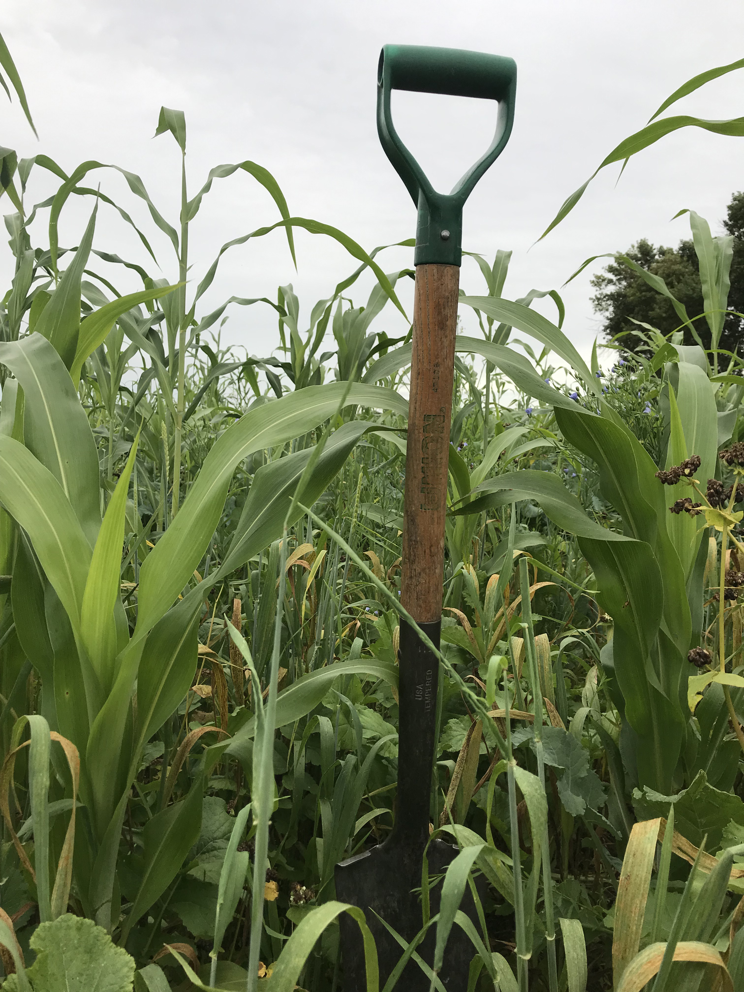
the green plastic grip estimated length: 186 millimetres
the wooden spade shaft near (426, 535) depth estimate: 767 millimetres
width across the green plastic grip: 114 millimetres
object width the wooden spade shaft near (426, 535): 32 millimetres
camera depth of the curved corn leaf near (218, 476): 743 millimetres
